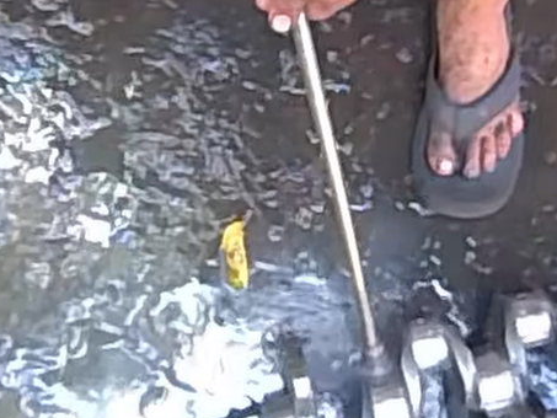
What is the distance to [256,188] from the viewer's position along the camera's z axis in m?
1.047

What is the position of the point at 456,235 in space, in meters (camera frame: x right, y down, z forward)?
(0.190, 0.028, 1.047)

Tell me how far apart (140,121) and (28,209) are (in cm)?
15.1

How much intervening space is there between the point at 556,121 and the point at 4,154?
0.600m

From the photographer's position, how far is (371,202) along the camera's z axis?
1.058 meters

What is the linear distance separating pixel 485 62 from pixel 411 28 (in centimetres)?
11.6

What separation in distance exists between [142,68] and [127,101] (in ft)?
0.131

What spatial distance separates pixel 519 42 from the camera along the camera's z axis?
1077 millimetres

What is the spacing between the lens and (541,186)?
1.067m

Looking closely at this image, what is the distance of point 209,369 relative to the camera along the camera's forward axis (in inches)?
40.72

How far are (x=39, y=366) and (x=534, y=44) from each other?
636 millimetres

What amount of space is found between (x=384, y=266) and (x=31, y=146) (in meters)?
0.396

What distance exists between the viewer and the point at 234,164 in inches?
41.24

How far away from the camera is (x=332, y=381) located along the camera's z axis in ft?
3.325

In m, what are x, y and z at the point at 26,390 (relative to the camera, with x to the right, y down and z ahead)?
(-0.260, 0.187, 1.020)

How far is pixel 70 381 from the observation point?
102.1 centimetres

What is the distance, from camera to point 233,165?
41.24 inches

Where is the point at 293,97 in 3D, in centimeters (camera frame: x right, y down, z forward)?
(1.6, -12.0, 105.4)
